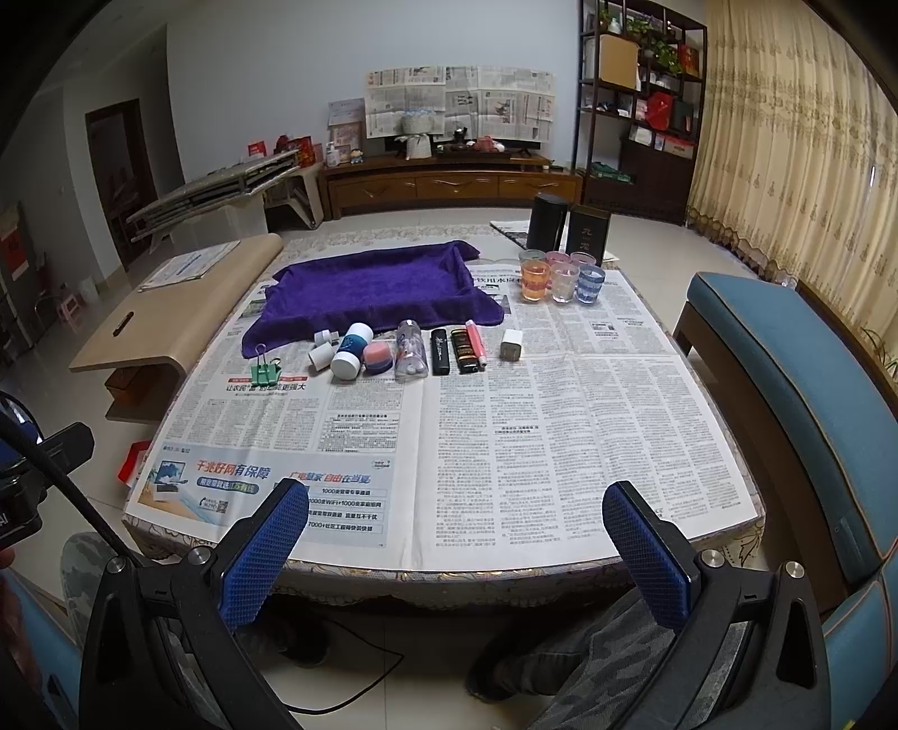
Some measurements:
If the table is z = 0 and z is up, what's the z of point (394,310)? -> It's 2.9 cm up.
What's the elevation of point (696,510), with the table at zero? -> Its height is 0.0 cm.
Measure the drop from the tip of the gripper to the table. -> The tips are 17.6 cm up.
